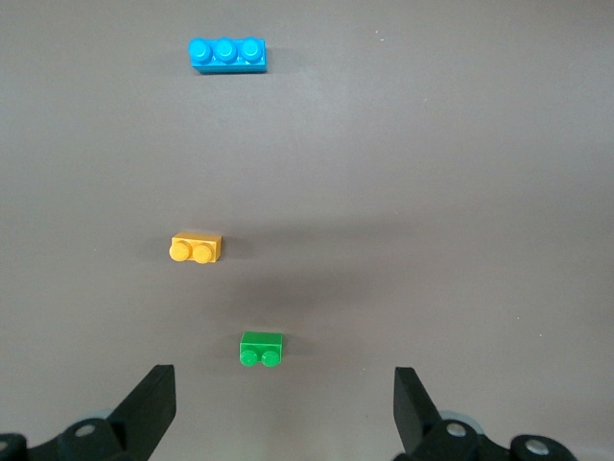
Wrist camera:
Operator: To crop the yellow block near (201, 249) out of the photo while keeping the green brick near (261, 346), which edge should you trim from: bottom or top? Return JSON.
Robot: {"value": "top"}
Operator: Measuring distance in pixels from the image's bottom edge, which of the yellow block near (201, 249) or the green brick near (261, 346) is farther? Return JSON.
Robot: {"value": "the yellow block"}
